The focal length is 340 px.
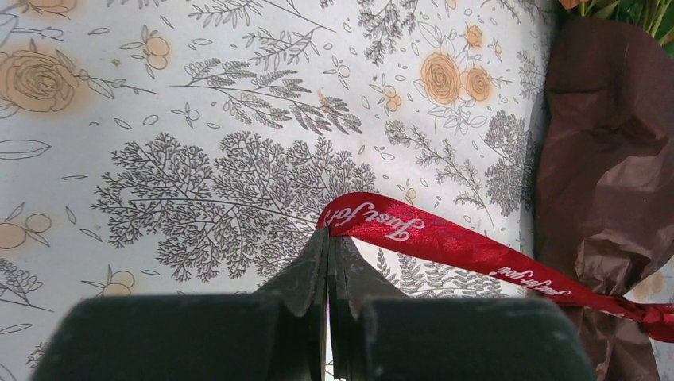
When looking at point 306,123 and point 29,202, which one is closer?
point 29,202

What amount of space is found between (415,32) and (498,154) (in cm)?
12.1

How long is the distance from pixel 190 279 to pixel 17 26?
132 millimetres

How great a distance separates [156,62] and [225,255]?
0.339ft

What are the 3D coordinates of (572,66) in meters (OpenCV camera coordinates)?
(0.205, -0.112, 0.296)

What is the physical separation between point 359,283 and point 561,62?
12.90 inches

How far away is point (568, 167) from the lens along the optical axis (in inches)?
11.05

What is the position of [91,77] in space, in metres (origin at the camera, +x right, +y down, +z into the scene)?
(-0.114, -0.054, 0.155)

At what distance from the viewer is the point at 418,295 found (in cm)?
24.1

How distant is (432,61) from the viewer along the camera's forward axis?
0.834 feet

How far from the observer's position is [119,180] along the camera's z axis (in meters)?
0.159

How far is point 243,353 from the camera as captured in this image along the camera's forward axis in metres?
0.030

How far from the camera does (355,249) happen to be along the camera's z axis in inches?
4.49

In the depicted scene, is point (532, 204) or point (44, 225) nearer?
point (44, 225)

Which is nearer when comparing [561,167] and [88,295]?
[88,295]

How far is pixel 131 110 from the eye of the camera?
0.533ft

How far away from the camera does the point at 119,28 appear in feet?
0.529
